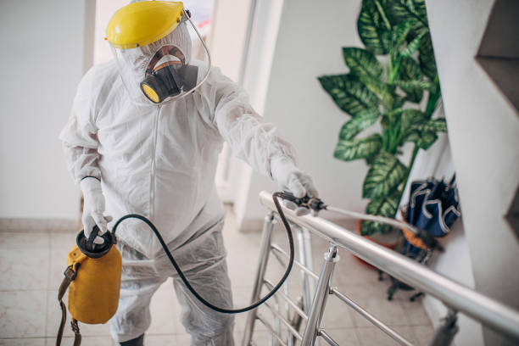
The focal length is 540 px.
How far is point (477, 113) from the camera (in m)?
1.343
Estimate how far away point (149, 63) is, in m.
1.588
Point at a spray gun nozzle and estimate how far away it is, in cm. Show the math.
Location: (304, 201)
Edge pixels: (279, 194), (326, 207)
Span in the image = √((326 - 279)² + (207 - 194)²) = 49 px
Actual span ≈ 12.4 cm
Distance from the camera = focal length · actual span / span in the image = 540 · 12.4 / 49 = 136.7 cm
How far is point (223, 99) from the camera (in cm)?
163.0
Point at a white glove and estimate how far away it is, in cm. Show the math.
Location: (93, 208)
Edge pixels: (89, 177), (98, 243)
Span in the image = √((98 - 89)² + (243 - 177)²) = 67 px
Actual span ≈ 21.5 cm
Distance from the camera = focal length · actual span / span in the image = 540 · 21.5 / 67 = 173.3 cm
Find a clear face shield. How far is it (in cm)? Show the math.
Location: (164, 65)
Edge pixels: (125, 86), (205, 45)
Span in the image = √((205 - 125)² + (86 - 45)²) = 90 px
Actual span ≈ 26.9 cm
Distance from the camera = focal length · actual span / span in the image = 540 · 26.9 / 90 = 161.4 cm
